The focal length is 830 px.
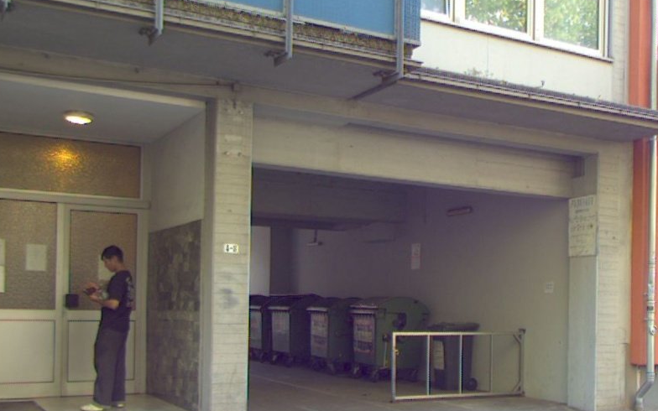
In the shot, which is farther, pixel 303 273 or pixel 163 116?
pixel 303 273

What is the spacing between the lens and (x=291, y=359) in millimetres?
17121

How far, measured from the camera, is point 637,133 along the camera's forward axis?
36.3ft

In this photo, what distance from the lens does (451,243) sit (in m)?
14.0

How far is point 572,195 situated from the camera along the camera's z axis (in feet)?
36.7

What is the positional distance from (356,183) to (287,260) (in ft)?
18.7

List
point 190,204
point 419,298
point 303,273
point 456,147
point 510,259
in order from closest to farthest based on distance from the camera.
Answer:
point 190,204, point 456,147, point 510,259, point 419,298, point 303,273

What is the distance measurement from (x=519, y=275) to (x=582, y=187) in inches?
74.5

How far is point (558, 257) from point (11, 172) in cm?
722

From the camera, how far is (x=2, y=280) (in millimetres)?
9949

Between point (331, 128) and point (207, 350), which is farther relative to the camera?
point (331, 128)

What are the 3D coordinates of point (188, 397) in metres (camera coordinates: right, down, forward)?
(-1.49, 1.97, 8.79)

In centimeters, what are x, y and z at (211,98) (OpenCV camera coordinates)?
(-117, -102, 861)

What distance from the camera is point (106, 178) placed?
417 inches

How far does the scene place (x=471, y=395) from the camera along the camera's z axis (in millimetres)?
11350

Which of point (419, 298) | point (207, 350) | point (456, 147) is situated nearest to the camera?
point (207, 350)

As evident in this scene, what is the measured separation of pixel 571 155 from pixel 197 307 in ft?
19.0

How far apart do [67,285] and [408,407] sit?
174 inches

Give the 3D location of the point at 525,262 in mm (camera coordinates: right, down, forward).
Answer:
(2975, 822, 12273)

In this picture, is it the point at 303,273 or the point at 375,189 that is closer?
the point at 375,189

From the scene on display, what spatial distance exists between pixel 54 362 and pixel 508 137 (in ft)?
20.2

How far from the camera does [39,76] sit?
26.8 ft

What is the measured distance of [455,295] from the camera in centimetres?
1380
